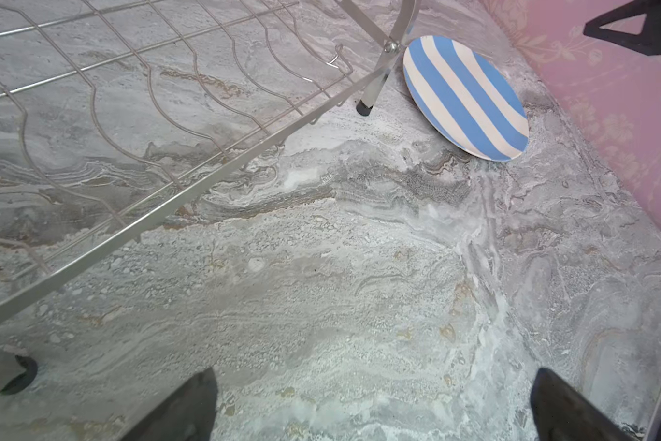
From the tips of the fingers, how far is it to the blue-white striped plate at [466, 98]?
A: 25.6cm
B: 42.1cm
B: 42.1cm
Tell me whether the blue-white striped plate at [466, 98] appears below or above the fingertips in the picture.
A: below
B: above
B: above
